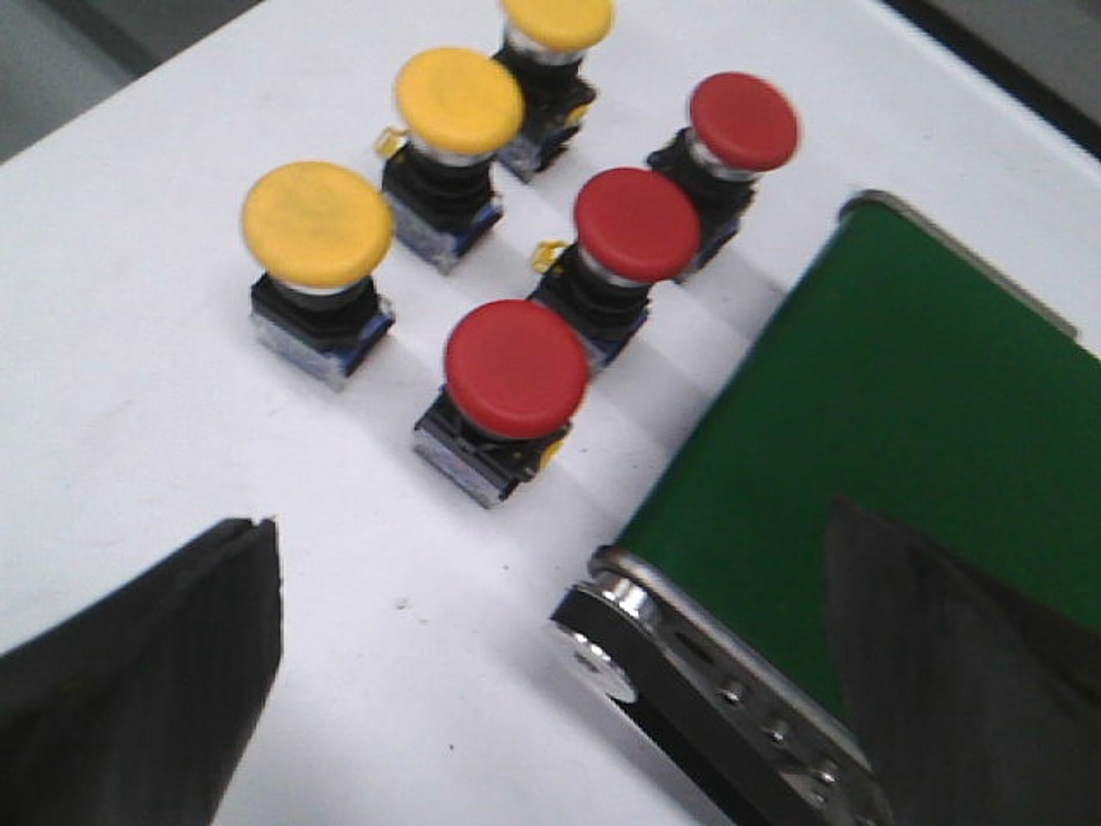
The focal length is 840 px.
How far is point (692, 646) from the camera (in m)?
0.22
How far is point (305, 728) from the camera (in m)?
0.24
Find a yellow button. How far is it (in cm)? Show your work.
Pixel: (315, 222)
Edge pixels: (243, 225), (393, 225)
Size in pixels = 393 - 243 = 150 px
True size ≈ 3.8 cm
Depth = focal length × true size / size in pixels = 840 × 3.8 / 150 = 21.3 cm
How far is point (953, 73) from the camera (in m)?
0.42
